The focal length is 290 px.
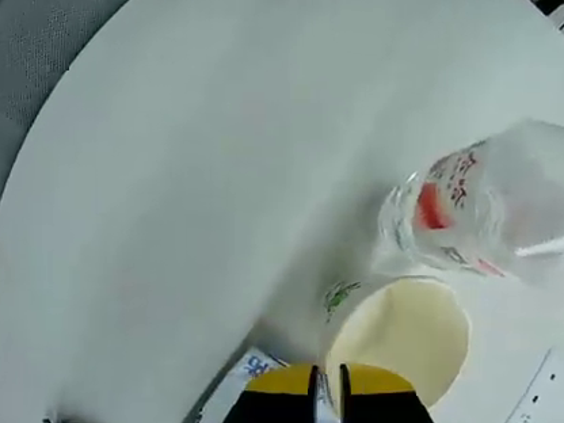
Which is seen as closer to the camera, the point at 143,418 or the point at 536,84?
the point at 143,418

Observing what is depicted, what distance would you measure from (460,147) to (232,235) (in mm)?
182

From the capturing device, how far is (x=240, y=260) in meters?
0.179

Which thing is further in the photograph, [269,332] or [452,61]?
[452,61]

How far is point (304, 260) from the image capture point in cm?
17.9

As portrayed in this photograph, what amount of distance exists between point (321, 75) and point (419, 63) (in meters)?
0.087

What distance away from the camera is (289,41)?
0.196 m

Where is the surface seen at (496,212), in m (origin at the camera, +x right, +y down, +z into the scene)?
(0.063, -0.001, 0.068)

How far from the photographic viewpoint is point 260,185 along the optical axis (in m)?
0.184

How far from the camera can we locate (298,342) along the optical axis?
0.570ft

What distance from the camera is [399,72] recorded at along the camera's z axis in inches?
7.64

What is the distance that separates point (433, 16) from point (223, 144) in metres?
0.233

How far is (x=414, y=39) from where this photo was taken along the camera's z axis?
0.651 ft

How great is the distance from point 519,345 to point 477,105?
0.733 feet

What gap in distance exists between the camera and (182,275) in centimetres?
17.8

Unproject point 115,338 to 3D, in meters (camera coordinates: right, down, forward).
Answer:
(-0.128, 0.089, 0.172)

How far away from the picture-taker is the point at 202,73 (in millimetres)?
193

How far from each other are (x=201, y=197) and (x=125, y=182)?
2.44 inches

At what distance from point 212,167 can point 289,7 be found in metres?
0.154

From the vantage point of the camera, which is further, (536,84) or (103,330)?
(536,84)

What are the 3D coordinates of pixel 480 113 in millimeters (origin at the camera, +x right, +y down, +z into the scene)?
(166, -90, 192)
